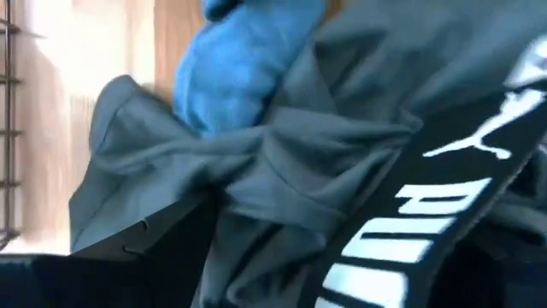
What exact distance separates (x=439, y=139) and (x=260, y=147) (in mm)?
60

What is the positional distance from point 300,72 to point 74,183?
4.88 inches

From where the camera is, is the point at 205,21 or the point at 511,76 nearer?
the point at 511,76

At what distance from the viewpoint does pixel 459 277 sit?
0.07 m

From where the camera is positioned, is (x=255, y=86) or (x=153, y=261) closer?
(x=153, y=261)

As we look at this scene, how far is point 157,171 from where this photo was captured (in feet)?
0.36

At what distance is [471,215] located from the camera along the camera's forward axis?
6.2cm

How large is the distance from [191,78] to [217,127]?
0.02 m

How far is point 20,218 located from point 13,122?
49mm

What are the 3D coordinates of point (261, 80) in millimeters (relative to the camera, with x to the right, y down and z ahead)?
(-5, -28, 102)

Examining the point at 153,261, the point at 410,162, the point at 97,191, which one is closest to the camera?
the point at 153,261

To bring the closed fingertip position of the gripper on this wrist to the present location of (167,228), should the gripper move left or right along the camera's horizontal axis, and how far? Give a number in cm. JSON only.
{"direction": "left", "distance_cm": 3.7}

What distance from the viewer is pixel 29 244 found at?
0.14 meters

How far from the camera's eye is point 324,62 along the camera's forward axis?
0.348 feet

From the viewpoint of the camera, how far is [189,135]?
0.349 ft

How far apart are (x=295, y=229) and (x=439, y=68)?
0.08 meters

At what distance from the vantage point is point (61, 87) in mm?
137

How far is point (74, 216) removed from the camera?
0.12 meters

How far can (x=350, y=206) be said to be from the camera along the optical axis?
9.4 cm

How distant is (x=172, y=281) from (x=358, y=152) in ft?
0.24

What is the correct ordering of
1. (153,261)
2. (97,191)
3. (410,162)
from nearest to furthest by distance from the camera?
(153,261)
(410,162)
(97,191)

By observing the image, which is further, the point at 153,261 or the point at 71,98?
the point at 71,98

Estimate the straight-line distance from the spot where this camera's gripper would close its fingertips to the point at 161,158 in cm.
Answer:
5.9

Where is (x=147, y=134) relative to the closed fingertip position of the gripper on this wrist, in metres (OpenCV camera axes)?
(-0.062, -0.028, 0.002)

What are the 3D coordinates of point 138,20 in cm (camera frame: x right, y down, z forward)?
(-6.6, -6.6, 13.3)

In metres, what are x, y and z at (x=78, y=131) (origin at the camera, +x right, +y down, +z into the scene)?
(-0.099, -0.013, 0.137)

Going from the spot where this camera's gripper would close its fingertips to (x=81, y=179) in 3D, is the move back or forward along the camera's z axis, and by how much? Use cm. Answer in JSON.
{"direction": "forward", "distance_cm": 2.8}
